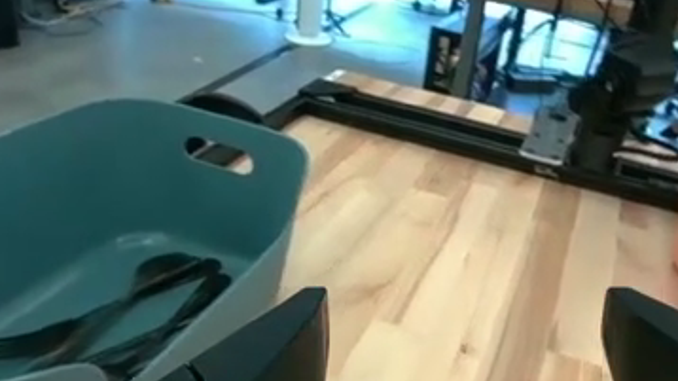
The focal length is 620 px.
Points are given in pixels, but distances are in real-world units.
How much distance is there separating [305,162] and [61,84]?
8.901 feet

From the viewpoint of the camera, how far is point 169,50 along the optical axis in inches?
132.58

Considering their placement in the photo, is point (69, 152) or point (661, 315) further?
point (69, 152)

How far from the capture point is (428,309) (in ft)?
1.57

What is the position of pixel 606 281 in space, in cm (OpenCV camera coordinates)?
(24.0, 8.1, 52.2)

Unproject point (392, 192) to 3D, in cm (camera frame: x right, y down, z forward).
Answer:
(5.8, 0.2, 63.7)

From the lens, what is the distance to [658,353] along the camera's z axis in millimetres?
81

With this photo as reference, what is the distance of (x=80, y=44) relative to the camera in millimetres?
3325

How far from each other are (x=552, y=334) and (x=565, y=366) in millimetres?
33

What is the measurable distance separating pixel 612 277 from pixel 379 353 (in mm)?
241

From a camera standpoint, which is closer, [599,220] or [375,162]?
[599,220]

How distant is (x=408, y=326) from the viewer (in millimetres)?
458

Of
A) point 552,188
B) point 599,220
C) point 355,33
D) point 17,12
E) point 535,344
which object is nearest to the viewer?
point 535,344

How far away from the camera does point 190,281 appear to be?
1.589ft

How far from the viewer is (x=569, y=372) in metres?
0.42

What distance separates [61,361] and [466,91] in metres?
1.86

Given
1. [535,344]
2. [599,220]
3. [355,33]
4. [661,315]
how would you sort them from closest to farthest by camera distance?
[661,315], [535,344], [599,220], [355,33]

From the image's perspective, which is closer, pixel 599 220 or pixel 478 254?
pixel 478 254

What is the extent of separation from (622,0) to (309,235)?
1642mm

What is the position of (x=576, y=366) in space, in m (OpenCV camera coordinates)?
(0.175, 0.130, 0.430)

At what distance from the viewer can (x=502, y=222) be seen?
598 mm

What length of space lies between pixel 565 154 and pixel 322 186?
0.29 metres

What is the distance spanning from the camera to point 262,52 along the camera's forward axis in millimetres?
3483
